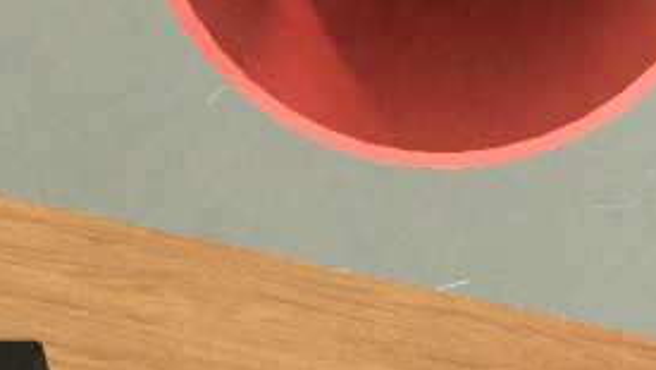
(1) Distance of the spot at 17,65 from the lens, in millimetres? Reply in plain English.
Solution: The z-distance from the camera to the spot at 17,65 is 252 mm.
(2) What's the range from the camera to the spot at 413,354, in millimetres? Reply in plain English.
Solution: From where the picture was taken, the spot at 413,354 is about 1432 mm away.
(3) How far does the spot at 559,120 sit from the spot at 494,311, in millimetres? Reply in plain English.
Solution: The real-world distance between the spot at 494,311 and the spot at 559,120 is approximately 1254 mm.
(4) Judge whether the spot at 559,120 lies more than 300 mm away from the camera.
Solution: No
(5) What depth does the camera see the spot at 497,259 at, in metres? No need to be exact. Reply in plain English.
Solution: From where the picture was taken, the spot at 497,259 is about 0.27 m away.
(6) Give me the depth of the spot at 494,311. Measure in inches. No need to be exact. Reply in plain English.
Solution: In this image, the depth of the spot at 494,311 is roughly 54 in.
